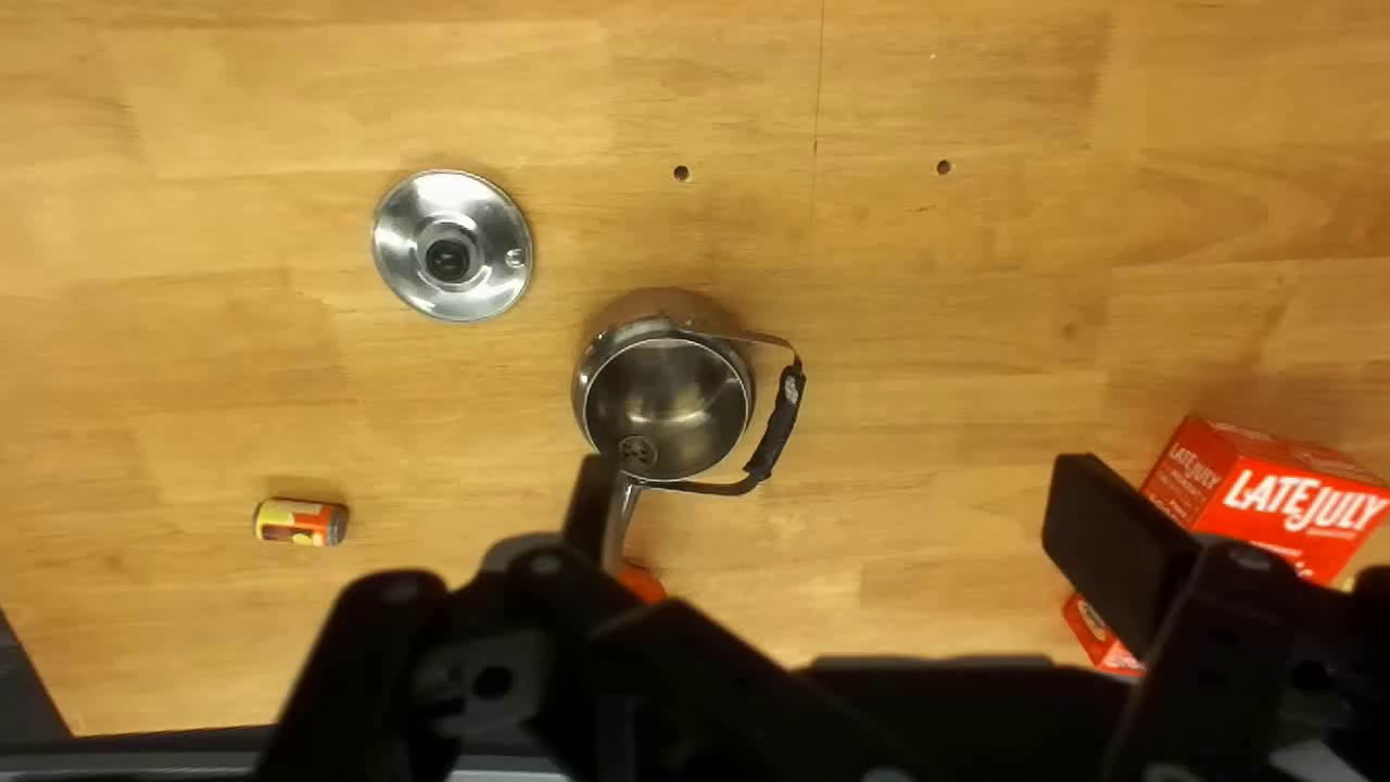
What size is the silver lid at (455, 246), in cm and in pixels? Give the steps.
Physical size ≈ 9.3 cm
Edges: (374, 246), (531, 246)
Size in the image = 531 - 374 = 157 px
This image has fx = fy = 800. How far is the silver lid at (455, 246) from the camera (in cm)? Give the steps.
Distance = focal length × physical size / size in the image = 800 × 9.3 / 157 = 47.4 cm
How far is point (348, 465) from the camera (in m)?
0.56
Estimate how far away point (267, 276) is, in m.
0.49
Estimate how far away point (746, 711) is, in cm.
7.9
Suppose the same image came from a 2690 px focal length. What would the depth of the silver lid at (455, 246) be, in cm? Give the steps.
Distance = focal length × physical size / size in the image = 2690 × 9.3 / 157 = 159.3 cm
